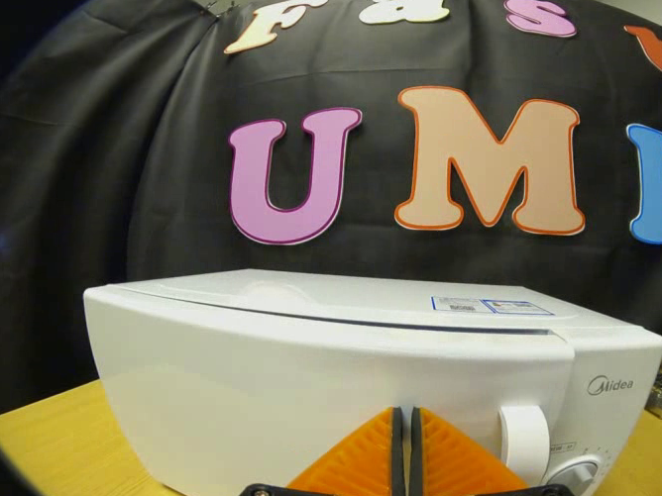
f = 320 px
camera depth of the surface at (395,371) ... 4.9 in
the white microwave at (327,379) observed depth ... 5.3 in
the white handle at (523,444) depth ... 3.5 in
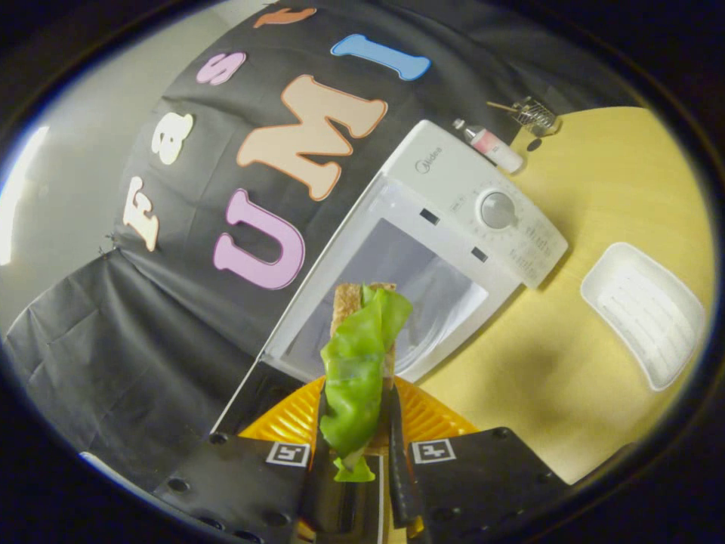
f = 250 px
camera depth of the bottle at (490,145) ... 16.1 in
the food at (359,355) observed depth ... 4.2 in
the surface at (372,139) depth ... 21.5 in
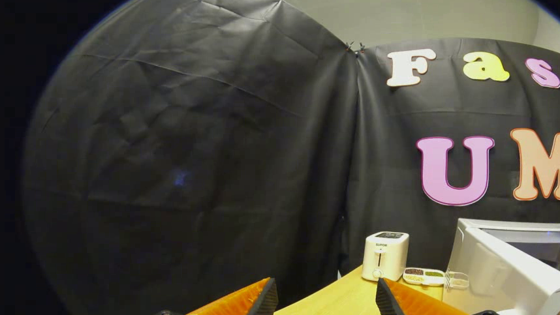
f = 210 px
camera depth of the small white toaster at (386,255) ... 18.6 in
the surface at (162,279) observed depth ... 13.6 in
the black cloth wall at (190,145) depth ... 18.2 in
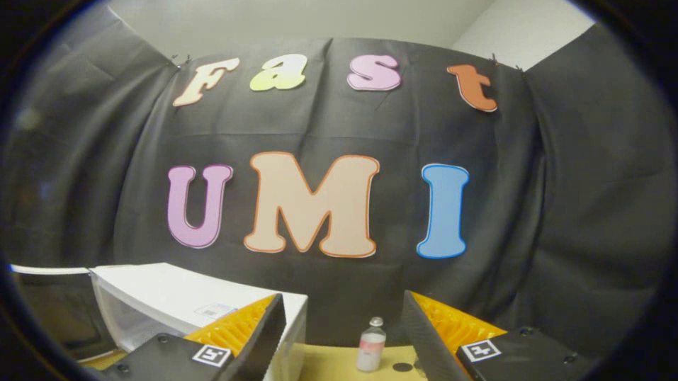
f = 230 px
camera depth of the microwave oven at (170,296) ... 11.0 in
the small bottle at (371,345) observed depth ... 15.7 in
the surface at (414,160) depth ... 25.7 in
